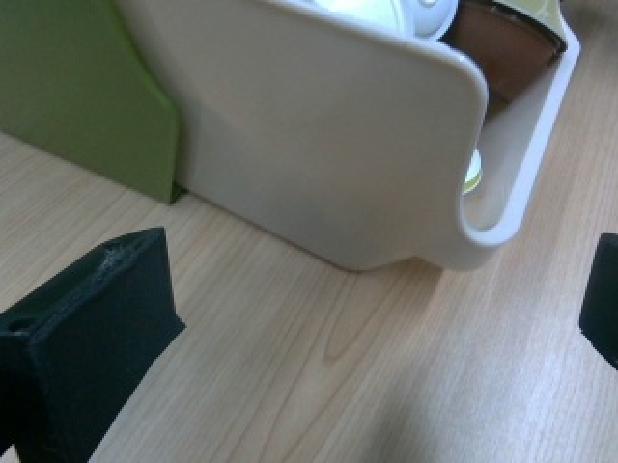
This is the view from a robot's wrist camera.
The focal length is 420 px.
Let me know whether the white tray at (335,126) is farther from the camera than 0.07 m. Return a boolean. True
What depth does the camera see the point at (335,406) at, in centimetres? Approx. 15.1 cm.
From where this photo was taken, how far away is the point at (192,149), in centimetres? Approx. 16.5 cm.
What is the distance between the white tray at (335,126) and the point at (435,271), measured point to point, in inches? Approx. 3.7 in.
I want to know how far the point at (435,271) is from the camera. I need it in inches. Approx. 7.0 in.
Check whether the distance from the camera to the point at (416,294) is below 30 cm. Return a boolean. True
